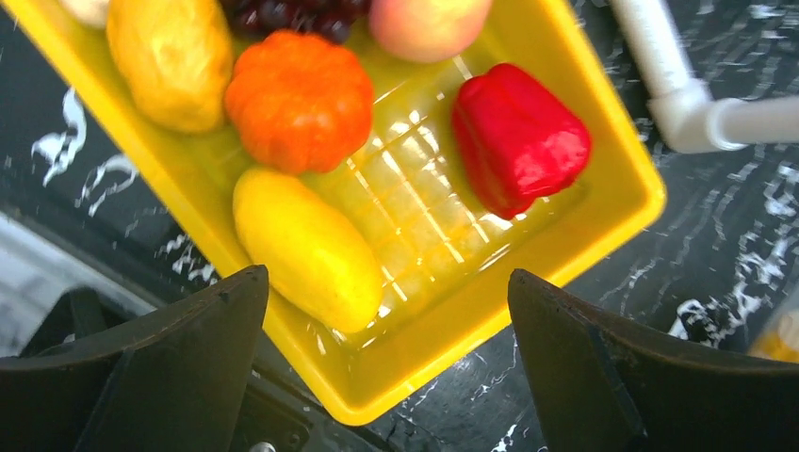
Do you know how wide the red pepper is (inches)?
=> 2.6
Do you know how wide the yellow fruit seen at [301, 239] is (inches)?
=> 2.3
Do you know how wide the orange pumpkin is (inches)?
=> 3.0
